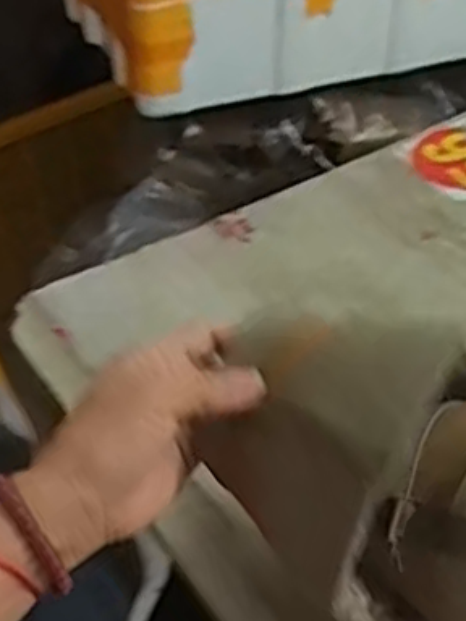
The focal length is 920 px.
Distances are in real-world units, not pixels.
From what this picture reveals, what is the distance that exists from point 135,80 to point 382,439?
53.9 centimetres

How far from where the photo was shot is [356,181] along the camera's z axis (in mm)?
844

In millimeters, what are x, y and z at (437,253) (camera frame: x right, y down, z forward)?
(169, -46, 767)

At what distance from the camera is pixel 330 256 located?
0.763 m

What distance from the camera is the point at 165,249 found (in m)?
0.774

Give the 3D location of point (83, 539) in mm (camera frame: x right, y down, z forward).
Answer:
(-69, 105, 416)

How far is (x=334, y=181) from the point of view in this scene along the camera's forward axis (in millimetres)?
849

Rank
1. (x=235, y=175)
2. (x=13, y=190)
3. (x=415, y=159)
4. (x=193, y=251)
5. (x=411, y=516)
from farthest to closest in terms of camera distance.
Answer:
(x=13, y=190) > (x=235, y=175) > (x=415, y=159) > (x=193, y=251) > (x=411, y=516)

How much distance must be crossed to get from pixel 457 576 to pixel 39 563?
0.198 metres

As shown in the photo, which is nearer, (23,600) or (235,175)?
(23,600)

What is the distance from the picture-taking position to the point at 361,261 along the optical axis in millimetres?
760

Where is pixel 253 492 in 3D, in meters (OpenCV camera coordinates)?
(0.010, 0.091, 0.454)

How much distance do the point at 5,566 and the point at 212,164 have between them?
624mm

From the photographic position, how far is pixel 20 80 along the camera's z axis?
1358 millimetres

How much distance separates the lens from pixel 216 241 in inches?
30.78

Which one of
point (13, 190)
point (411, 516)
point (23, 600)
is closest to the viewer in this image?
point (23, 600)

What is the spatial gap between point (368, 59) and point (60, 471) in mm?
631

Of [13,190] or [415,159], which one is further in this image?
[13,190]

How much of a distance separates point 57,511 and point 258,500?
0.104m

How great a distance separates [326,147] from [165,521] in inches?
19.40

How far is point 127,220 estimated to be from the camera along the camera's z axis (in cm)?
92.5

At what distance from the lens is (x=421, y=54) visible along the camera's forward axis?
0.933 metres
